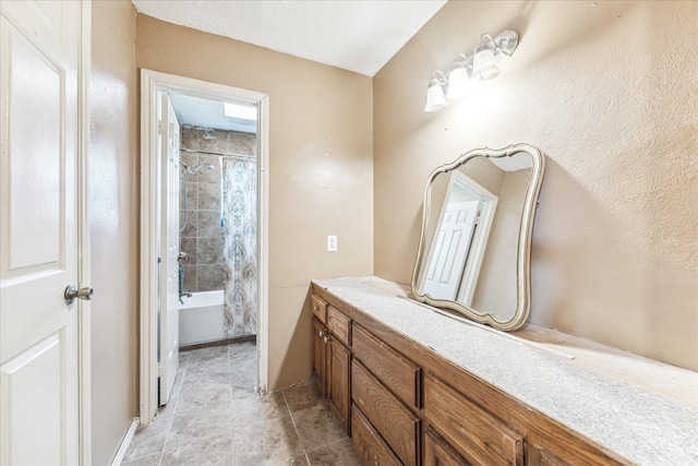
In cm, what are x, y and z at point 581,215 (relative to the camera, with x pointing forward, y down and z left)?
(98, -6, -83)

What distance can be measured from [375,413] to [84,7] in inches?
77.6

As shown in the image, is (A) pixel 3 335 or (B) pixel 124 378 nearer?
(A) pixel 3 335

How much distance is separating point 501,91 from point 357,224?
130 centimetres

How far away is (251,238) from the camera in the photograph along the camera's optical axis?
3.15 metres

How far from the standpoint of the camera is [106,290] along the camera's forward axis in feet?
4.16

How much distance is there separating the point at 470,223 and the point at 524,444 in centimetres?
94

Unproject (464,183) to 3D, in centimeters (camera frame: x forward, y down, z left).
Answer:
(142, -26, -60)

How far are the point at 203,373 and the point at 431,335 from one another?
6.94 feet

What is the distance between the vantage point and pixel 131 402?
1598 mm

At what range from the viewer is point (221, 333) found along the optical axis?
9.36 feet

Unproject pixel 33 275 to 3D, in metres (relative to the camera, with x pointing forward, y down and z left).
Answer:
(0.77, 0.12, 0.90)

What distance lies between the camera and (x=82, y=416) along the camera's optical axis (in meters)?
0.99

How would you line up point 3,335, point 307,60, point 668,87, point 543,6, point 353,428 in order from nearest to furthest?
point 3,335 → point 668,87 → point 543,6 → point 353,428 → point 307,60

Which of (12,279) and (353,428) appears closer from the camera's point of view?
(12,279)

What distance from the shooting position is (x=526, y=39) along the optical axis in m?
1.16

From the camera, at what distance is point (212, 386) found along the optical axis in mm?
2061

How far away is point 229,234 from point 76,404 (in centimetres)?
231

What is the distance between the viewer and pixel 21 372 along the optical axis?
709mm

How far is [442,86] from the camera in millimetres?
1537

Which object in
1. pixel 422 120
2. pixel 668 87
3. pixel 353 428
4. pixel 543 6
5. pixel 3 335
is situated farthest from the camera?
pixel 422 120

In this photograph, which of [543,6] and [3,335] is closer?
[3,335]

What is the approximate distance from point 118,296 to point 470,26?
231 centimetres
